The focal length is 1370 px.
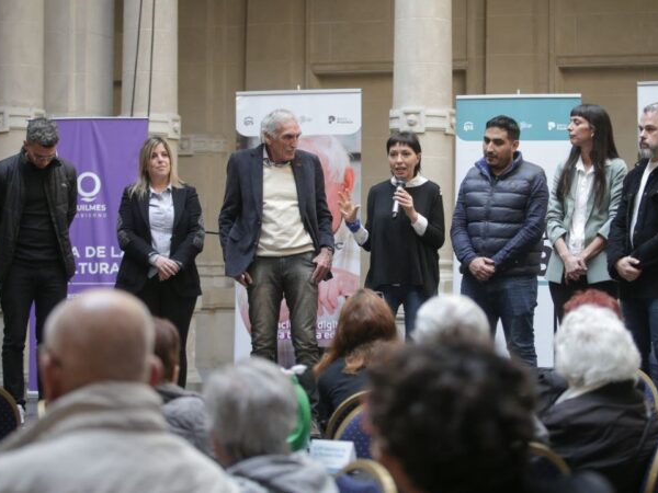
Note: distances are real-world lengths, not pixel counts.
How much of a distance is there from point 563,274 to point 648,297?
2.56 feet

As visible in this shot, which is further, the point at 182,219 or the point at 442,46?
the point at 442,46

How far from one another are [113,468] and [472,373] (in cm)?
65

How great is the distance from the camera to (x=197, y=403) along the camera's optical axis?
3.95 metres

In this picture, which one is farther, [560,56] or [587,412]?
[560,56]

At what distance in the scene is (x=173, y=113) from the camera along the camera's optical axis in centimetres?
1144

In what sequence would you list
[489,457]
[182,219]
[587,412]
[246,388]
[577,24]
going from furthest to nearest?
[577,24] > [182,219] > [587,412] > [246,388] > [489,457]

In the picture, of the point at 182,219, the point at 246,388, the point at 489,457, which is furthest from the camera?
the point at 182,219

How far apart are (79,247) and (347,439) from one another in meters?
5.67

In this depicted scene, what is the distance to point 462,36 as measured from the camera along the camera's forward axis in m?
13.6

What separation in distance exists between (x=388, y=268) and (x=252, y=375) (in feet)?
15.3

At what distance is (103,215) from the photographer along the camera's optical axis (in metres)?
9.55

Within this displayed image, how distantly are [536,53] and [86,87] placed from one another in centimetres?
451

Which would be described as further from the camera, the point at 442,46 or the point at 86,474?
the point at 442,46

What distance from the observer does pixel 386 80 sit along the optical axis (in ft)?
45.5

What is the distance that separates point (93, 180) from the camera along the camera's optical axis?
31.4 feet

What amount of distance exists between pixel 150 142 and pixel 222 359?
6.04 m

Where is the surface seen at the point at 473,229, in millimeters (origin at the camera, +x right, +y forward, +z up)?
(779, 7378, 92)

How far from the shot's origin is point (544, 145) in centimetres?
937

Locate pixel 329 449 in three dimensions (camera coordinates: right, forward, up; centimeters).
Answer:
(0, 395, -59)

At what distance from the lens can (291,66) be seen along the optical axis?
13.9 metres

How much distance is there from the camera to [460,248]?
7.32 m

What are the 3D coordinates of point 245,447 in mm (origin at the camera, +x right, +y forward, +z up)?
(-190, 3107, -455)
